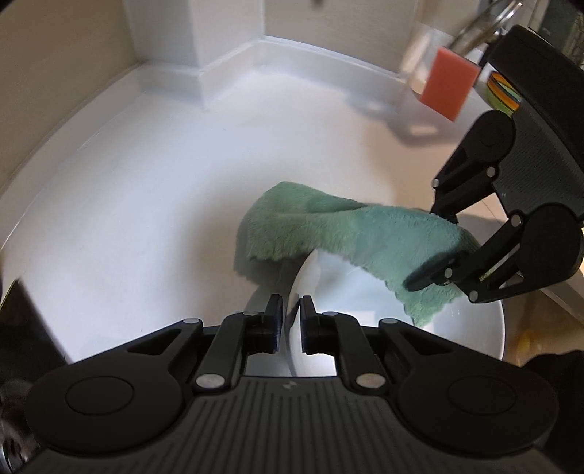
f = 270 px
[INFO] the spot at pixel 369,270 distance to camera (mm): 193
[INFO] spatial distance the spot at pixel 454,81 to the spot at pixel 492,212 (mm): 213
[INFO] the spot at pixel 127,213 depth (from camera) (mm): 267
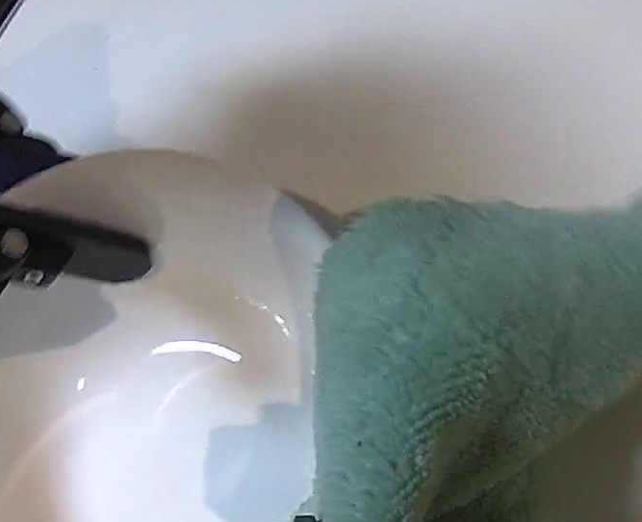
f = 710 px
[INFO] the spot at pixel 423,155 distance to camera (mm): 278
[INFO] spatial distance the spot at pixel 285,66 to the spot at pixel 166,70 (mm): 62
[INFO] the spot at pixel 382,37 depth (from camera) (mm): 311
